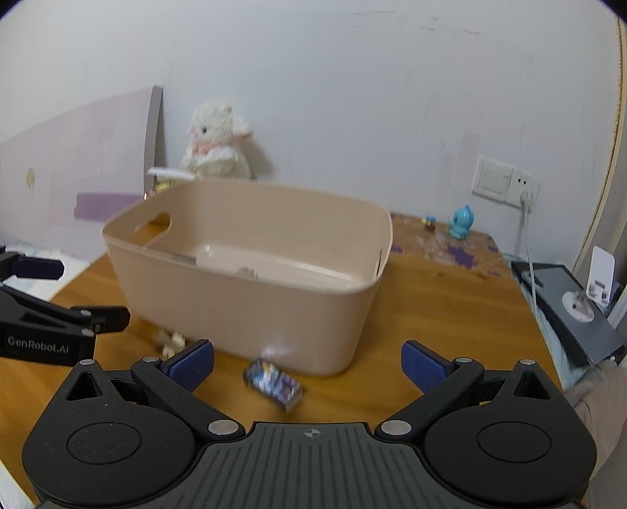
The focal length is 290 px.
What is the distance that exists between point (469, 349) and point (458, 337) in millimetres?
23

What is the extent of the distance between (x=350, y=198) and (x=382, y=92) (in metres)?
0.336

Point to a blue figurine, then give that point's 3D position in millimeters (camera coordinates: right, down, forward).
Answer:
(460, 223), at (308, -107, 550)

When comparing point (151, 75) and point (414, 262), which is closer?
point (414, 262)

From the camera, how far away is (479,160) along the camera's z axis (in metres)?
0.533

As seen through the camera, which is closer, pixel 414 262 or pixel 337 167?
pixel 414 262

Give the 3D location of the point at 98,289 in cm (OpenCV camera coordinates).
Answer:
(-32.1, 2.2, 35.3)

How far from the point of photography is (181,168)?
56.9 cm

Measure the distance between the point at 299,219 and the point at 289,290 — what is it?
0.210 m

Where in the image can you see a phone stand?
[580,305]

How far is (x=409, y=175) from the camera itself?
59.8cm

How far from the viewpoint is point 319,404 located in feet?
0.822

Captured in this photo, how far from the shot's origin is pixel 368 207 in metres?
0.353

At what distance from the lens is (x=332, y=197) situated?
1.197 feet

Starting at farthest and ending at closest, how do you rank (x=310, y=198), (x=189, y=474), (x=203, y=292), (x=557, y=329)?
(x=557, y=329), (x=310, y=198), (x=203, y=292), (x=189, y=474)

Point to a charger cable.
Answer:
(529,258)

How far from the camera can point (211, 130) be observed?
52.8cm

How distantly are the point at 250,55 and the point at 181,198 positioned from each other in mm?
405

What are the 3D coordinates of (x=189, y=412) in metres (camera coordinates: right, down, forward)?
(-0.030, 0.034, 0.061)

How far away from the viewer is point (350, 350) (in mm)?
252
